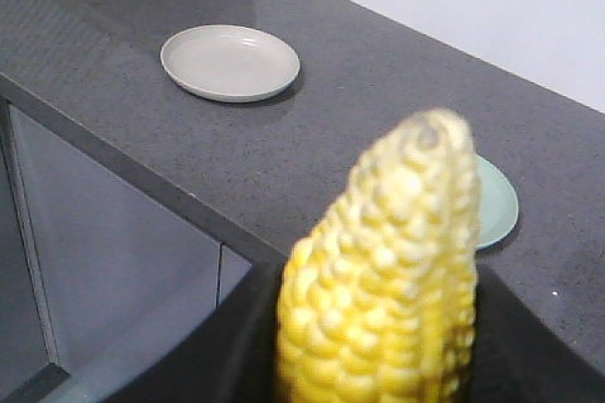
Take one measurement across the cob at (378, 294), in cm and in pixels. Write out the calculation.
True size ≈ 3.3 cm
Opposite edges: (281, 285), (472, 304)
Size in the image = sqrt((472 - 281)^2 + (304 - 285)^2) = 192 px
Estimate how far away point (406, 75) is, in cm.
103.9
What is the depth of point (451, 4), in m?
1.122
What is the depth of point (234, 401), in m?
0.079
